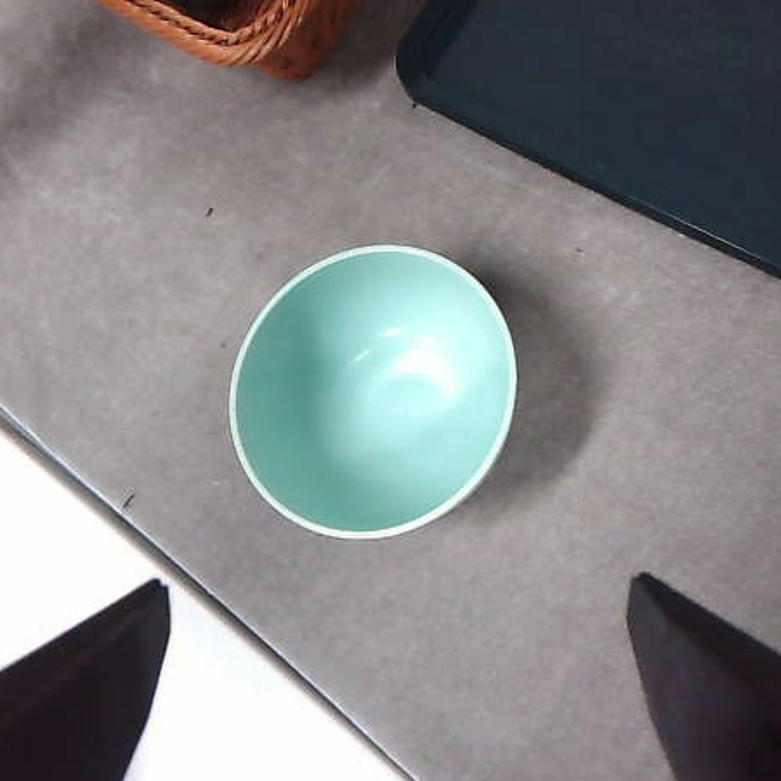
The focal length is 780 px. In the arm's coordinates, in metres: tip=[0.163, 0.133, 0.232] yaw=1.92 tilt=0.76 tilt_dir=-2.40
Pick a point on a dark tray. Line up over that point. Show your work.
Dark tray: pixel (698, 124)
Where the gripper would land: (576, 646)
Offset right in the picture ≈ 0.067 m
Offset up in the picture ≈ 0.222 m
Picture right, in the arm's axes = (cos(yaw), sin(yaw)) = (cos(1.92), sin(1.92)) = (-0.342, 0.940)
Picture up, in the arm's axes = (-sin(yaw), cos(yaw)) = (-0.940, -0.342)
Move = offset right * picture right + offset up * picture up = 0.067 * (-0.342, 0.940) + 0.222 * (-0.940, -0.342) = (-0.232, -0.013) m
New position = tip + move = (0.163, 0.133) + (-0.232, -0.013) = (-0.069, 0.120) m
Distance to move = sqrt((-0.232)^2 + (-0.013)^2) = 0.232 m
Lined up before the move (within 0.02 m)? 0.232 >= 0.02, so no
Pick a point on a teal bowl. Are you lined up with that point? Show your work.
Teal bowl: pixel (374, 389)
Where the gripper would land: (576, 646)
Offset right in the picture ≈ -0.086 m
Offset up in the picture ≈ 0.115 m
Picture right, in the arm's axes = (cos(yaw), sin(yaw)) = (cos(1.92), sin(1.92)) = (-0.342, 0.940)
Picture up, in the arm's axes = (-sin(yaw), cos(yaw)) = (-0.940, -0.342)
Move = offset right * picture right + offset up * picture up = -0.086 * (-0.342, 0.940) + 0.115 * (-0.940, -0.342) = (-0.079, -0.120) m
New position = tip + move = (0.163, 0.133) + (-0.079, -0.120) = (0.084, 0.013) m
Distance to move = sqrt((-0.079)^2 + (-0.120)^2) = 0.144 m
Lined up (within 0.02 m)? 0.144 >= 0.02, so no
